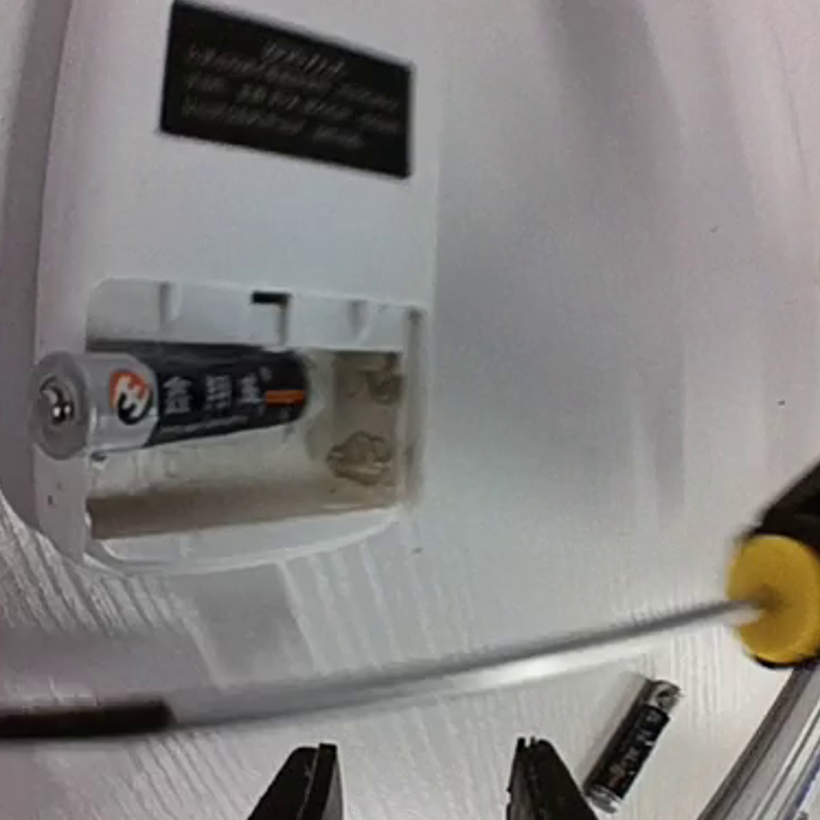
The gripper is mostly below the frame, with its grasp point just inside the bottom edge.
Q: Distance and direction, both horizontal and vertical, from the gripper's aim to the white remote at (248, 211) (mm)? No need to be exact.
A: left: 20, up: 71
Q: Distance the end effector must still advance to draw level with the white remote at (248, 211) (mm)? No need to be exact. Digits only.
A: 23
